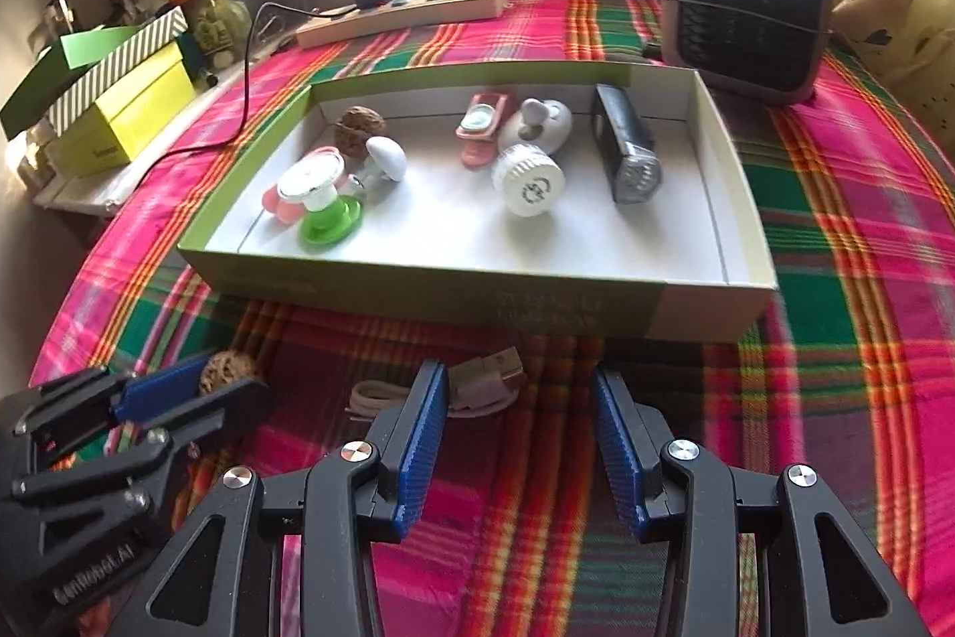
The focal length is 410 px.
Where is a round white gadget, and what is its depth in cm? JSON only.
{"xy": [527, 177], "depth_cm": 16.1}
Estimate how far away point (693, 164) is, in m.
0.192
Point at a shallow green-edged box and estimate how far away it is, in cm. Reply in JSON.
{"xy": [679, 264], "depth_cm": 15.6}
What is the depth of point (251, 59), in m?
0.442
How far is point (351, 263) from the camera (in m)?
0.125
